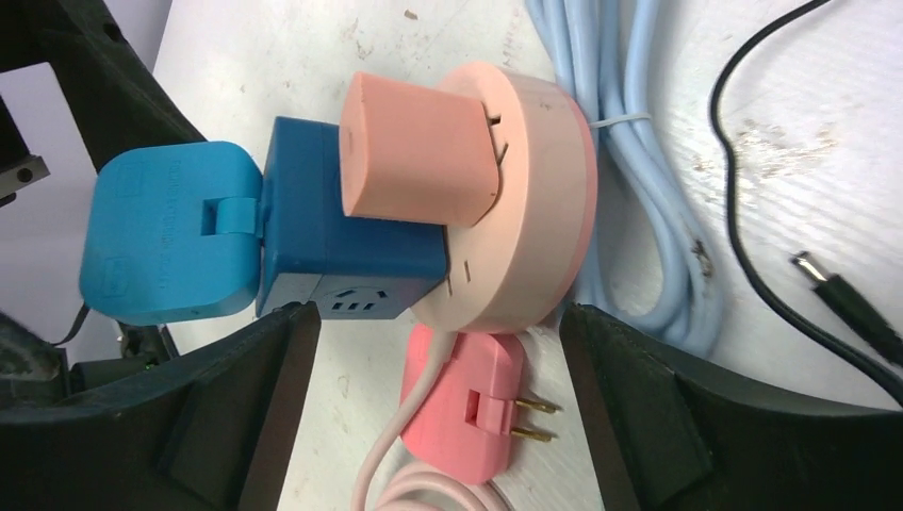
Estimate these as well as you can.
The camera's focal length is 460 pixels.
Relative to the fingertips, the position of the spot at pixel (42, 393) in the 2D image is lower.
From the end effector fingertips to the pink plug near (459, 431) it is 3.0 inches.
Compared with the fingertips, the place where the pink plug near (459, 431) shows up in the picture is lower.
